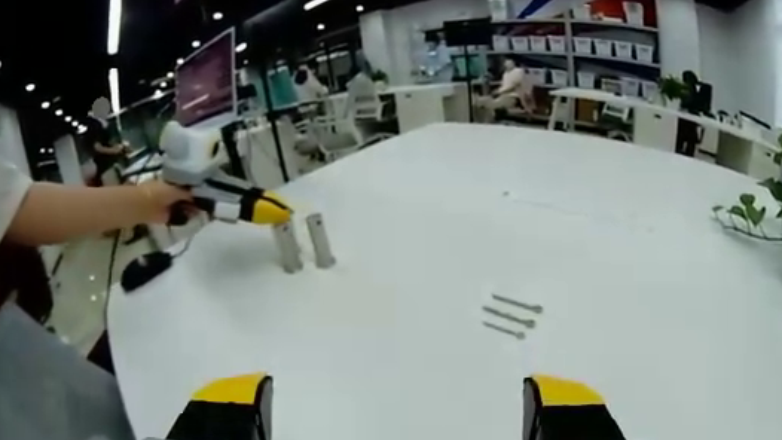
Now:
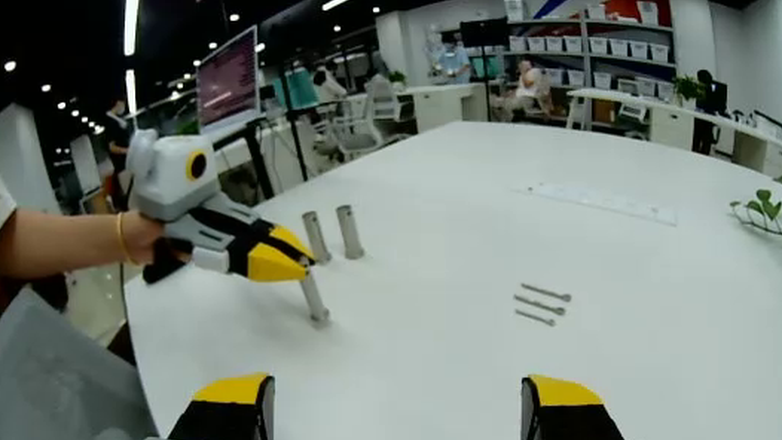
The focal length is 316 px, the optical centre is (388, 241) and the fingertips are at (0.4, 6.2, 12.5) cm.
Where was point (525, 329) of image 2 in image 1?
[494, 341]
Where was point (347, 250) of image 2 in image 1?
[317, 259]
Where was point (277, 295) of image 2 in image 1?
[253, 300]
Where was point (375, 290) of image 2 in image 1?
[348, 298]
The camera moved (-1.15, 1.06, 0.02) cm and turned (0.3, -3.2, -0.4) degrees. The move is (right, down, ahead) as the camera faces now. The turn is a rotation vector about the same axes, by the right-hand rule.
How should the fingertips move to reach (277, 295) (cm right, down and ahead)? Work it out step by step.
In image 1: (253, 300)
Lens distortion: small
Without the rotation = (253, 300) rotated by (-0.3, 3.2, 0.4) degrees = (273, 300)
Disparity in y = 300 - 295 = 5 px, too small to triangulate
Depth by eye ≈ 34.3 cm
Right of the camera ≈ -12.7 cm
Down from the camera ≈ 6.1 cm
From the fingertips = (right, down, depth) - fingertips = (-12.7, 6.1, 34.3) - (0.4, 6.2, 12.5) = (-13.1, -0.1, 21.8) cm
Between the fingers? no
